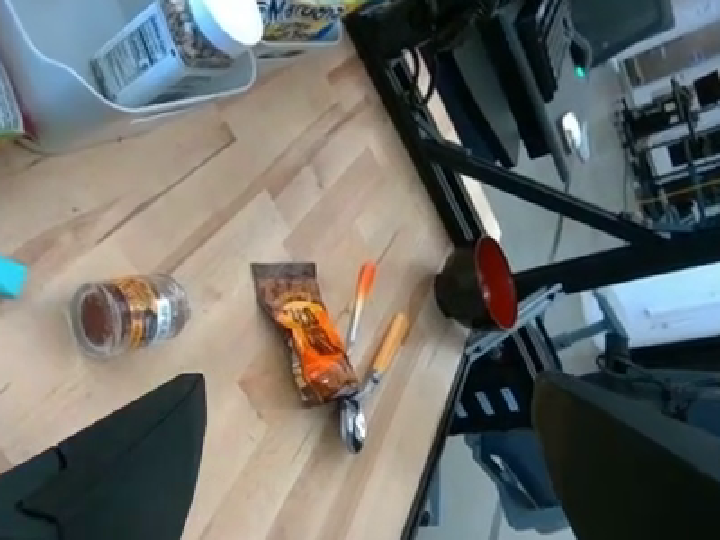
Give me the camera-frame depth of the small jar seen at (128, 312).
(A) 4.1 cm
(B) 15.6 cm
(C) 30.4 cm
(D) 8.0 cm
C
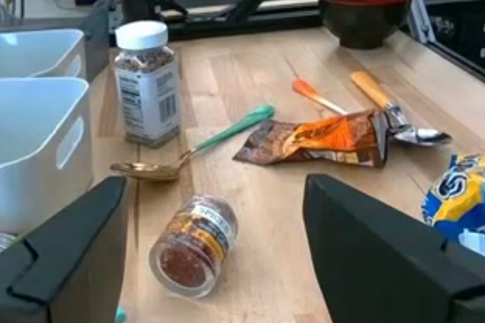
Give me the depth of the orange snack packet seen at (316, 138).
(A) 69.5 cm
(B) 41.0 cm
B
